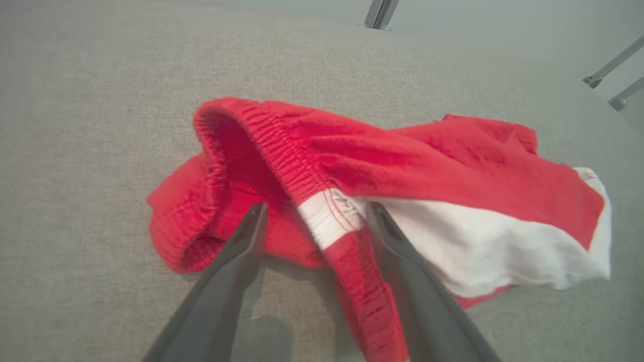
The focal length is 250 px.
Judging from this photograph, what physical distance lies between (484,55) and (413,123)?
0.882ft

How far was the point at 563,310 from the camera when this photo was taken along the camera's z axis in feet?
0.570

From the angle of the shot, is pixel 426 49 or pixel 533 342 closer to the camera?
pixel 533 342

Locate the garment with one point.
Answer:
(427,166)

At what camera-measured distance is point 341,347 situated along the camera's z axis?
12.9cm

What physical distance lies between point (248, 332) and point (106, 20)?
0.292 metres

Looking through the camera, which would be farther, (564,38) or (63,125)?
(564,38)

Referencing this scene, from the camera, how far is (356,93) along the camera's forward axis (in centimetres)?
22.5

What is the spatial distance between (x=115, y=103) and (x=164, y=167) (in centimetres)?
6.6

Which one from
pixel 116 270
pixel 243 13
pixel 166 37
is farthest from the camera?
pixel 243 13

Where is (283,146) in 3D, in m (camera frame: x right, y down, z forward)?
(-0.016, -0.019, 0.104)

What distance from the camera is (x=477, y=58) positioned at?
35.4 centimetres

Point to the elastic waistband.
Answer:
(326,216)

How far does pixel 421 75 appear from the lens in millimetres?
273

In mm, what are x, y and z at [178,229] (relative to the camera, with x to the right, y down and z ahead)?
(-61, 16, 104)

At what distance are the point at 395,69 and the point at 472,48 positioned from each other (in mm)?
205

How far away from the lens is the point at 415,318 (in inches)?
2.44

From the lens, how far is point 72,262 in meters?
0.115

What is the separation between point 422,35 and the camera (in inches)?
25.93
